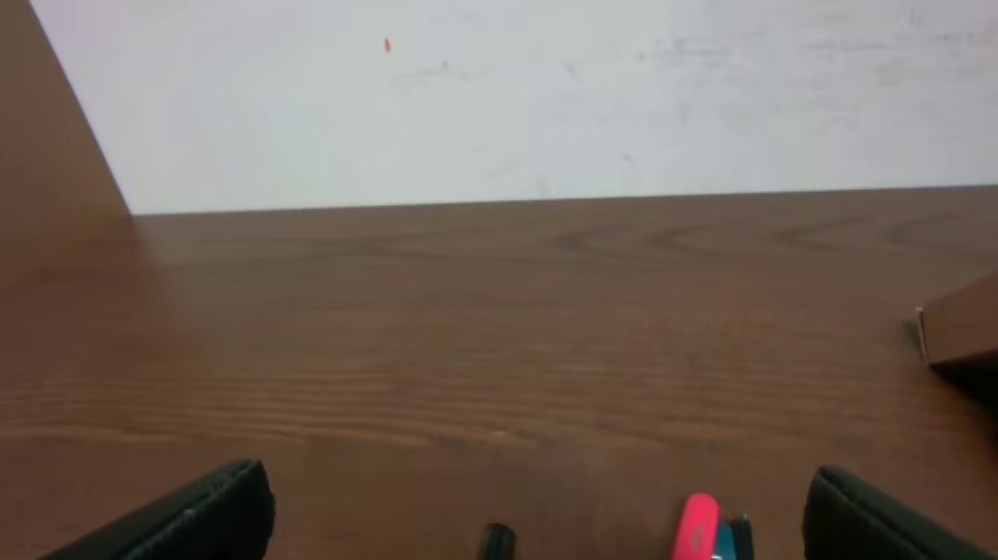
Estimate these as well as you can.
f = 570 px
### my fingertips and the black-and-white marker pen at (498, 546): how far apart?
181mm away.

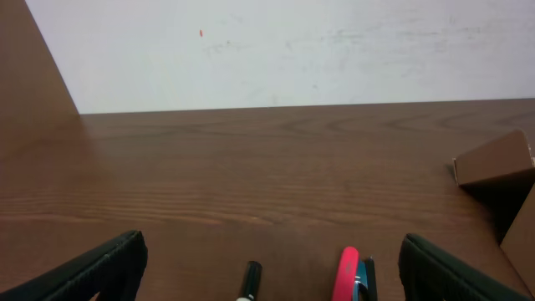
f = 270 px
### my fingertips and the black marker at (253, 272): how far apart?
181mm away.

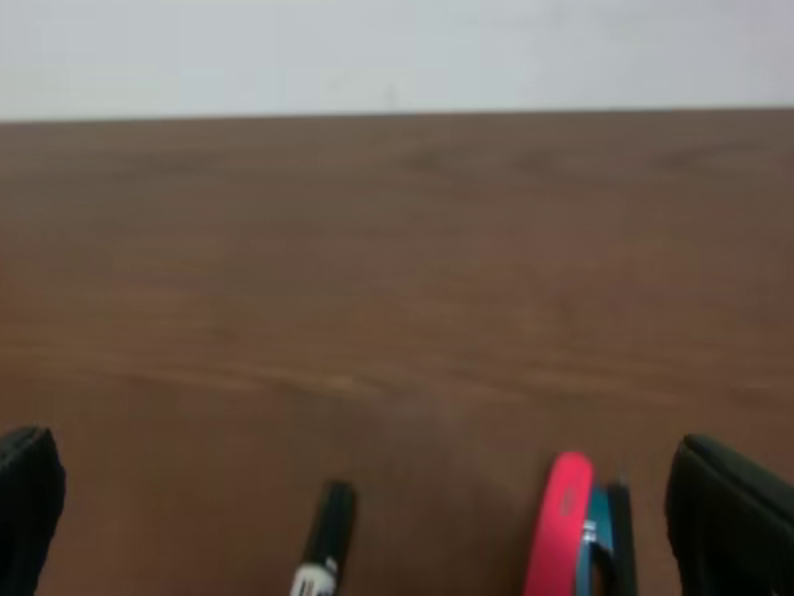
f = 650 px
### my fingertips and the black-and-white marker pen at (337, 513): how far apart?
176mm away.

